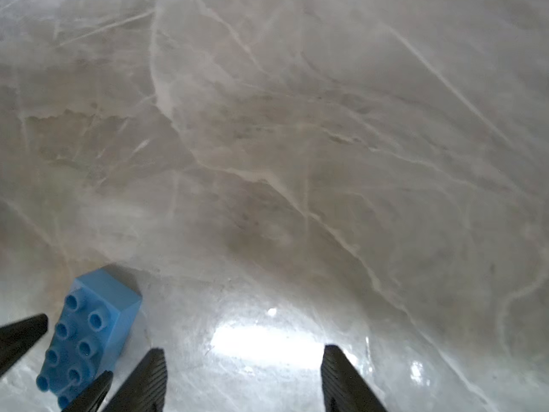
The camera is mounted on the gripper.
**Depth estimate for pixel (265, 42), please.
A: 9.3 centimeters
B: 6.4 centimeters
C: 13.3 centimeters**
C: 13.3 centimeters

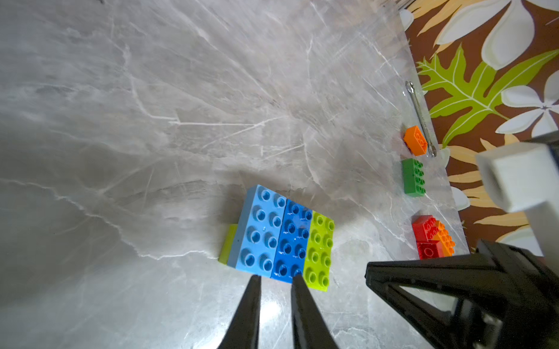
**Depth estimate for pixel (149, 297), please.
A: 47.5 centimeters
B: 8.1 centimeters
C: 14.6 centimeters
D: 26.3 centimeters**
C: 14.6 centimeters

